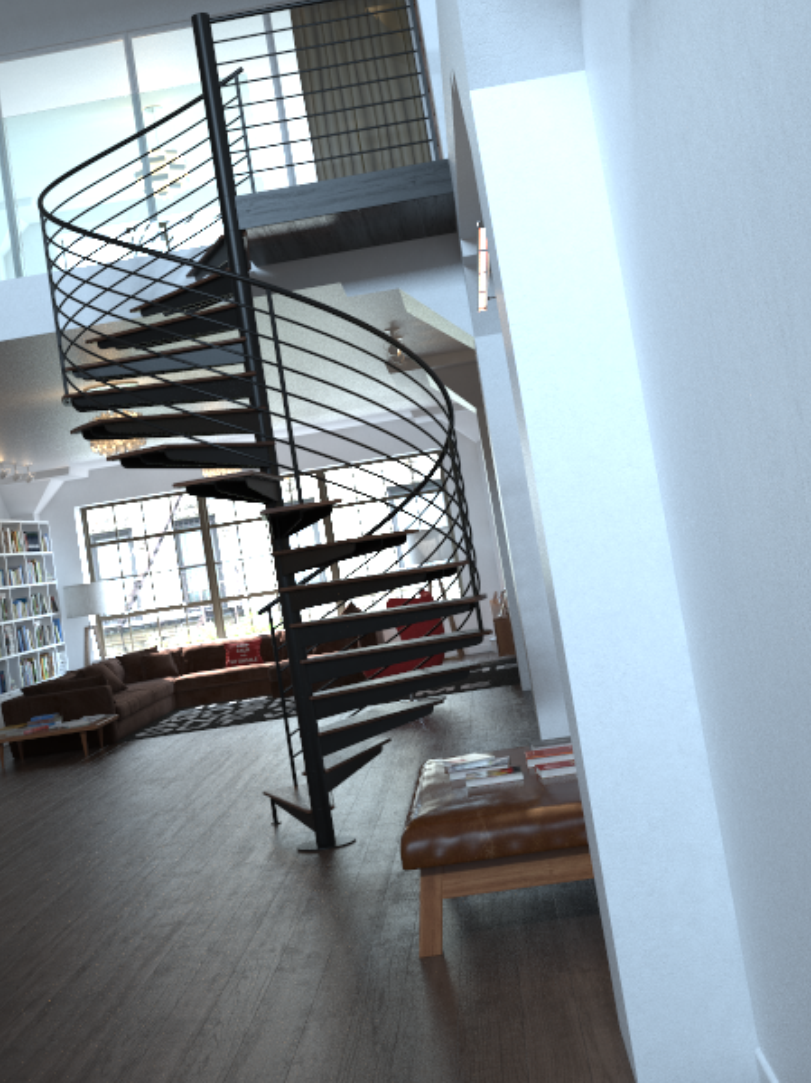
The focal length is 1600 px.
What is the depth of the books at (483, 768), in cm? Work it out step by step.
Edge pixels: (446, 770), (509, 761)
Actual span ≈ 26.2 cm
Span in pixels = √((509 - 446)² + (770 - 761)²) = 64 px
Depth = focal length × actual span / span in pixels = 1600 × 26.2 / 64 = 655.0 cm
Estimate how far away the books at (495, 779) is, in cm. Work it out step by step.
Edge pixels: (466, 784), (523, 773)
Actual span ≈ 23.0 cm
Span in pixels = √((523 - 466)² + (784 - 773)²) = 58 px
Depth = focal length × actual span / span in pixels = 1600 × 23.0 / 58 = 634.5 cm
